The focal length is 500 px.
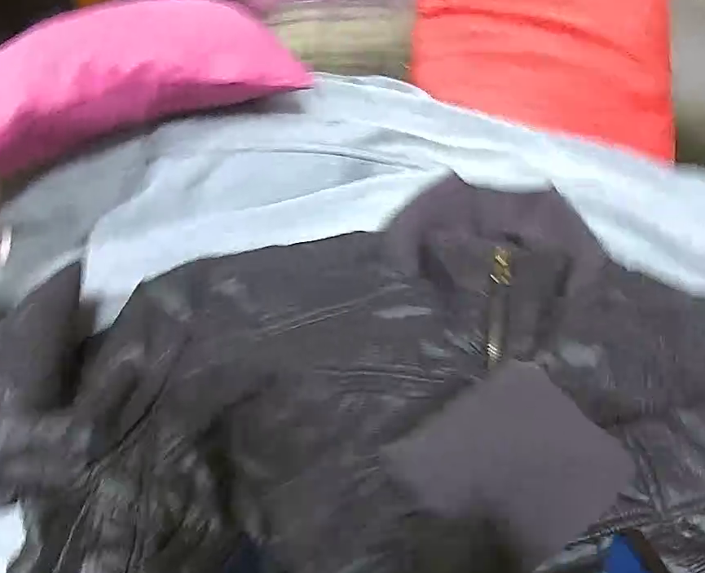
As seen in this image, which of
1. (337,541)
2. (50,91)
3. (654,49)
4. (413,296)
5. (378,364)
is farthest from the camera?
(654,49)

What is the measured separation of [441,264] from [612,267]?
0.132 metres

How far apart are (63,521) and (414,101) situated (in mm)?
535

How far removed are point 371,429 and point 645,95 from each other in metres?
0.674

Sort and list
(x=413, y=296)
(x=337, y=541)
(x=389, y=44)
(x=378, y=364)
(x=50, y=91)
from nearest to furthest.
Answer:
1. (x=337, y=541)
2. (x=378, y=364)
3. (x=413, y=296)
4. (x=50, y=91)
5. (x=389, y=44)

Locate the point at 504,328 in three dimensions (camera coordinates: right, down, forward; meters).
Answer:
(0.094, 0.025, 0.301)

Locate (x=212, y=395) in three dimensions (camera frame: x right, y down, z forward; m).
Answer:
(-0.079, 0.057, 0.266)

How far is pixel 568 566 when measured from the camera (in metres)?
0.171

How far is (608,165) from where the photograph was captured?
0.504 m

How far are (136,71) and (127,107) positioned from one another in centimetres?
4.2

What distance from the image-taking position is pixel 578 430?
213 mm

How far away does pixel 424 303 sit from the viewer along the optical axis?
1.059 ft

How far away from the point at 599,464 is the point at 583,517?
2.9 centimetres

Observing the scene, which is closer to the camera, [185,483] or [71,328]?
[185,483]

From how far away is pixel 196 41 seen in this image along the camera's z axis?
17.51 inches

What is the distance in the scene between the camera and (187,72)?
438 millimetres

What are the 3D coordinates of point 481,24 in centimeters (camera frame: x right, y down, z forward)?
(17.2, -40.8, 66.8)

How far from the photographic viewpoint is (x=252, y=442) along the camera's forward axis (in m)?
0.247

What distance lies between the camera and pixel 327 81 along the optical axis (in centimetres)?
56.6

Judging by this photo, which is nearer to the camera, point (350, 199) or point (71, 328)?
point (71, 328)

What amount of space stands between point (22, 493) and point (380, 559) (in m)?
0.195

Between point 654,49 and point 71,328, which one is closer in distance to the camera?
point 71,328

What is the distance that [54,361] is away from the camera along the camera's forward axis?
0.915 feet
